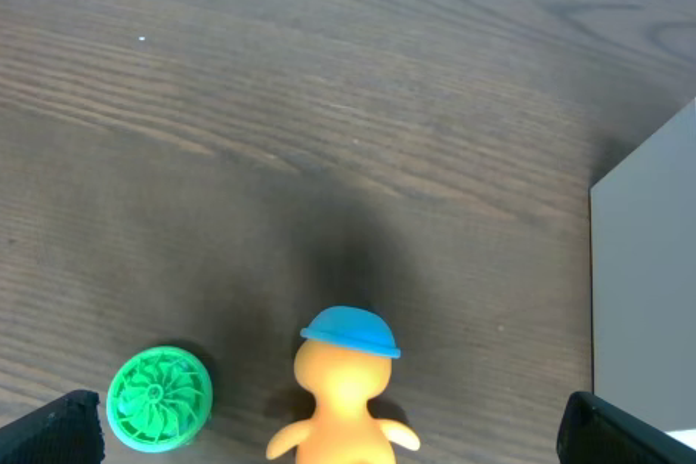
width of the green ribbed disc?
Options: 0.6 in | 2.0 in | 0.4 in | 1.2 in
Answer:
2.0 in
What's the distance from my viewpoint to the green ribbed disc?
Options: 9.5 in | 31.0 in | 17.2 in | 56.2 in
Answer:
9.5 in
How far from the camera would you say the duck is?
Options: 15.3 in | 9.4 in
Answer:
9.4 in
